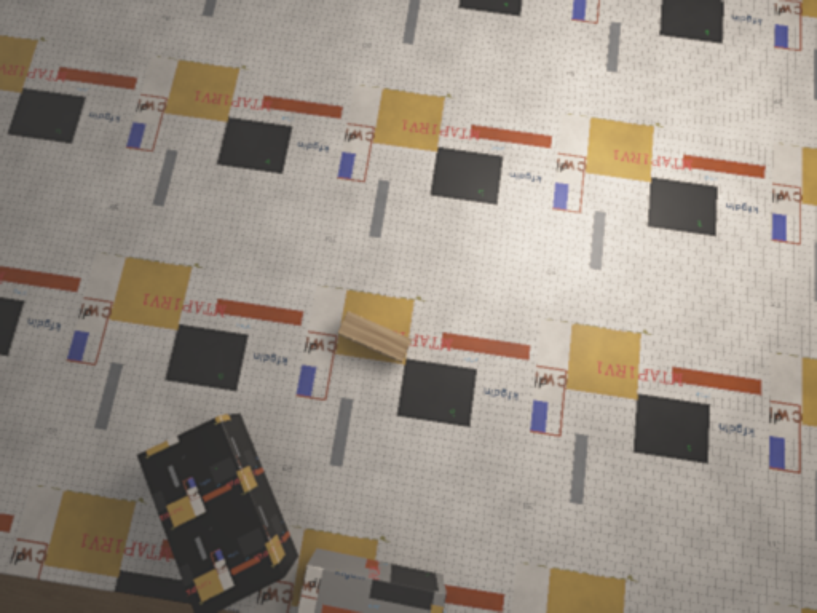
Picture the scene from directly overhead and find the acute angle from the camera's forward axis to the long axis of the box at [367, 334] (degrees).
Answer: 68 degrees
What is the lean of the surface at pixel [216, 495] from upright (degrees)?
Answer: 90 degrees
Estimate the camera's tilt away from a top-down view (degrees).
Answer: 10 degrees
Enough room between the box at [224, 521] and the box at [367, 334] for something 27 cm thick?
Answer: No
